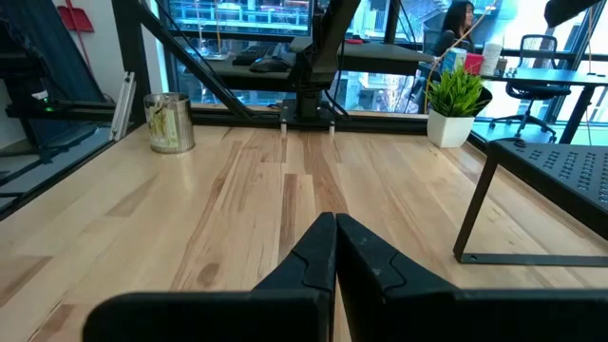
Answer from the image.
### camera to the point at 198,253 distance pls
12.5 inches.

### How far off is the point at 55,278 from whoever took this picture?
10.8 inches.

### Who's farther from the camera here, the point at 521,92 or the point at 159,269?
The point at 521,92.

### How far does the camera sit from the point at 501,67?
90.8 inches.

